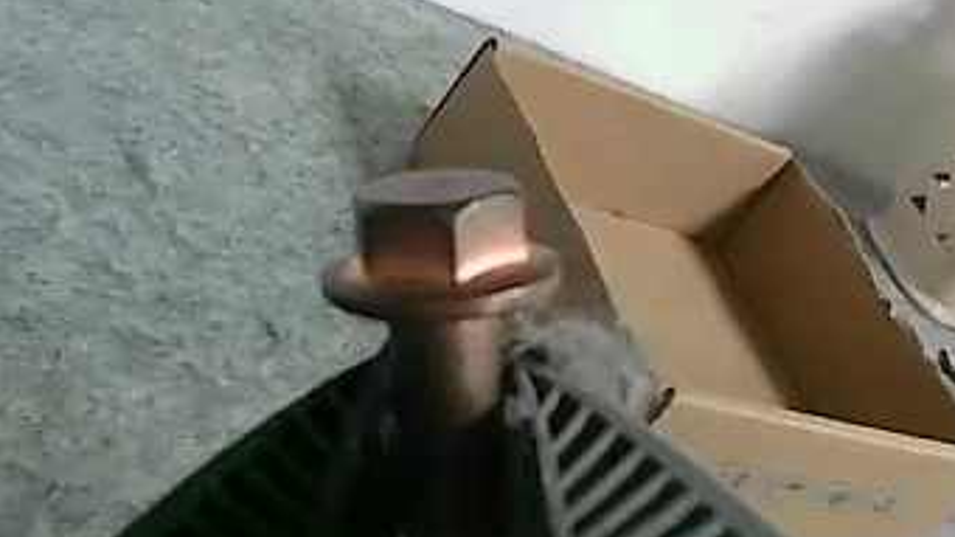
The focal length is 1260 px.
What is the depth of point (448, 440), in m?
0.125
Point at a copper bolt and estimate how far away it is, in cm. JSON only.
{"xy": [445, 262], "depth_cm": 11.7}
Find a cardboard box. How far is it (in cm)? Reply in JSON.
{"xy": [689, 229], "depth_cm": 49.8}
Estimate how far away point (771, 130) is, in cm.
67.8
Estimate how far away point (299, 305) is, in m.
0.332
